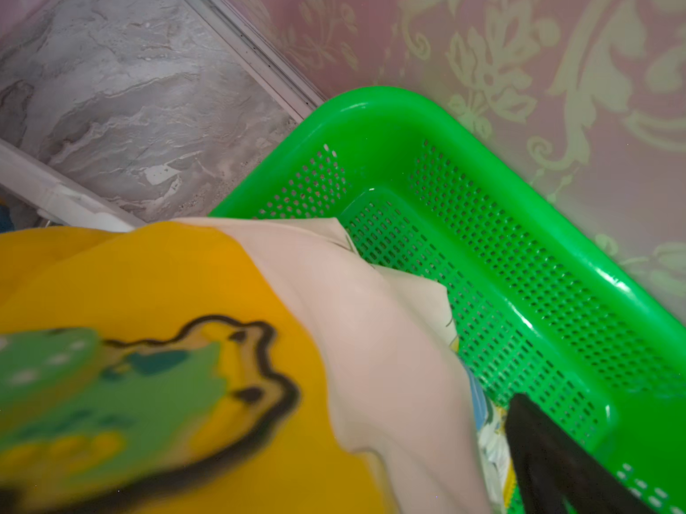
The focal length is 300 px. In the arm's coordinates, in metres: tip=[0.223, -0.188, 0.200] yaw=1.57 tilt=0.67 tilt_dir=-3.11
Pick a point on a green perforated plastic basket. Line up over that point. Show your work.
Green perforated plastic basket: pixel (569, 337)
Going straight down, the gripper lands at: (376, 345)
Error right in the picture ≈ 0.164 m
Error up in the picture ≈ 0.009 m
Picture right, in the arm's axes = (cos(yaw), sin(yaw)) = (cos(1.57), sin(1.57)) = (0.001, 1.000)
Picture up, in the arm's axes = (-sin(yaw), cos(yaw)) = (-1.000, 0.001)
Move = error right × picture right + error up × picture up = 0.164 × (0.001, 1.000) + 0.009 × (-1.000, 0.001) = (-0.009, 0.164) m
Goal = tip + move = (0.223, -0.188) + (-0.009, 0.164) = (0.214, -0.024) m
Distance to move = √((-0.009)² + 0.164²) = 0.164 m
Already lined up (within 0.02 m)? 0.164 ≥ 0.02, so no
